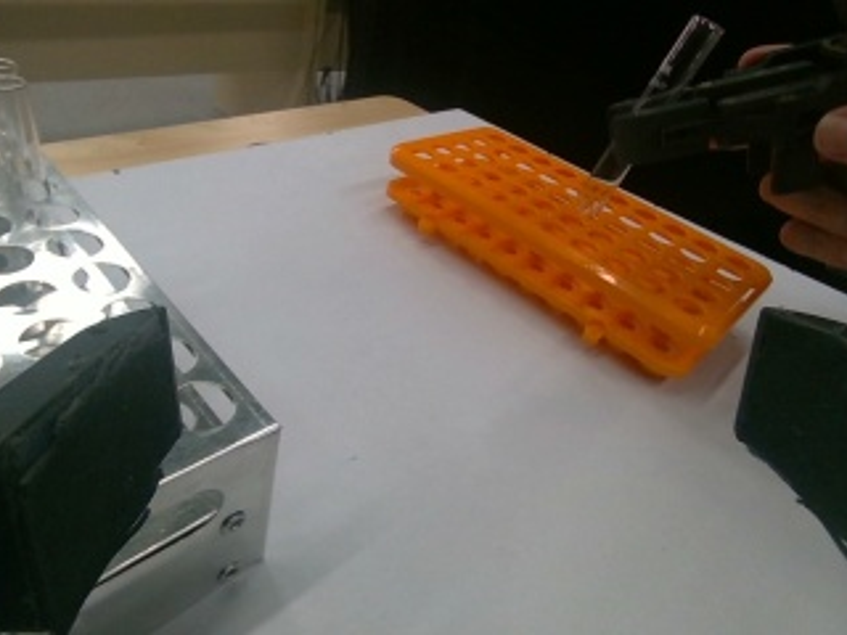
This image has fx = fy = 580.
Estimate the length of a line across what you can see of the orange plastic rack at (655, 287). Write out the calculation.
Physical size ≈ 23.8 cm
Edges: (391, 151), (726, 329)
Size in pixels = √((726 − 391)² + (329 − 151)²) = 379 px
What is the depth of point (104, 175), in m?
0.393
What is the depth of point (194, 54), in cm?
161.3
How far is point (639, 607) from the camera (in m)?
0.222
